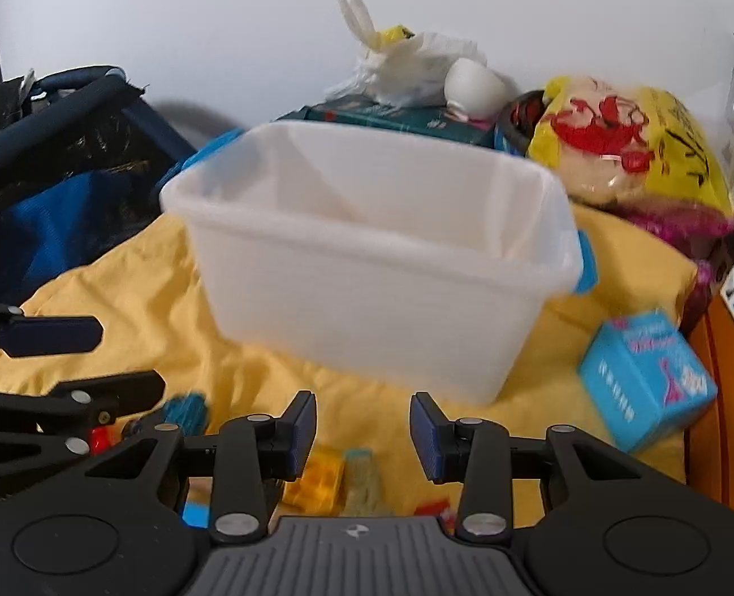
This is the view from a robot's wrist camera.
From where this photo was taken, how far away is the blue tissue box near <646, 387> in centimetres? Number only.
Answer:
25.8
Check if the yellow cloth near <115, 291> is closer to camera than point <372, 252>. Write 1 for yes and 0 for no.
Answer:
0
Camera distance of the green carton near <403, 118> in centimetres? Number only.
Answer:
55.7
